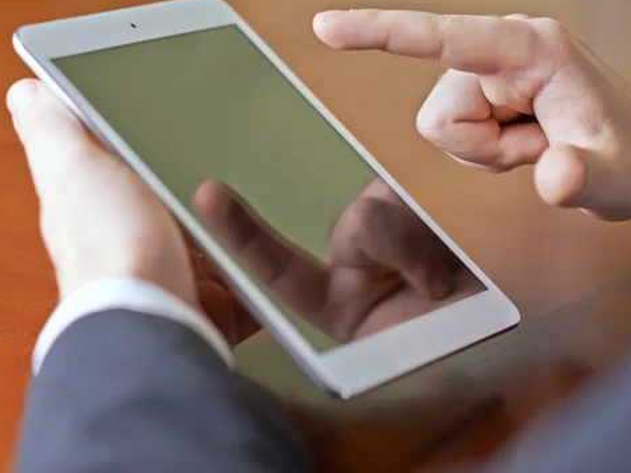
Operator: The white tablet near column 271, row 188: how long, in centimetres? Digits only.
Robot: 21.0
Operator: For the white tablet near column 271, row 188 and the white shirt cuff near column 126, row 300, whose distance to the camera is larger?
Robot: white tablet
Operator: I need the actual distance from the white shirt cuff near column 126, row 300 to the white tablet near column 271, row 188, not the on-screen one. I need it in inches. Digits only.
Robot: 4.9
